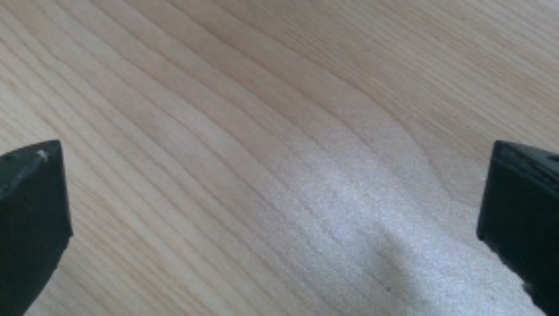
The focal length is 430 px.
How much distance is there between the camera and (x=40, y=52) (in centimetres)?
15.3

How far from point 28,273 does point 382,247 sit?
97mm

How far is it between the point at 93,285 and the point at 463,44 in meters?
0.149

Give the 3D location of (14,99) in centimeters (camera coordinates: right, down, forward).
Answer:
(-9.6, -2.1, 14.6)

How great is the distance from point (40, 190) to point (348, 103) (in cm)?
10.4

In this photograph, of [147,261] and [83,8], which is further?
[83,8]

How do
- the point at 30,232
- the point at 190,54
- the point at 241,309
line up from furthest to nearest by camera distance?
the point at 190,54 > the point at 241,309 > the point at 30,232

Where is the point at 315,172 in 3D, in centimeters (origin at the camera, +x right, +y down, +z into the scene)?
(1.1, 0.5, 14.1)

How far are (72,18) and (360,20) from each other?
0.112 meters

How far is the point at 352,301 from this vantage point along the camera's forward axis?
0.421 feet

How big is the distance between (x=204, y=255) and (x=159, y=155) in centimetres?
3.7

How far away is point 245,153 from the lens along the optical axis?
14.2 centimetres

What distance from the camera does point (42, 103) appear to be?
0.145 meters

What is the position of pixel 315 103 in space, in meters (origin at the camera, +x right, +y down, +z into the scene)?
(0.012, -0.019, 0.150)

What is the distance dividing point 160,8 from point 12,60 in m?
0.060

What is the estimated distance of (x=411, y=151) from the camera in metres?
0.145

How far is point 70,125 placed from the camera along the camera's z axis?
143mm

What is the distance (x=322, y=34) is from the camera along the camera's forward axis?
0.160 meters

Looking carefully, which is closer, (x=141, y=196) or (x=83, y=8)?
(x=141, y=196)

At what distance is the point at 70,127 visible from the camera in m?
0.143

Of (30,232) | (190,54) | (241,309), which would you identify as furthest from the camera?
(190,54)

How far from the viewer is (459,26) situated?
0.534ft

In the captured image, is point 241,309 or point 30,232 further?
point 241,309
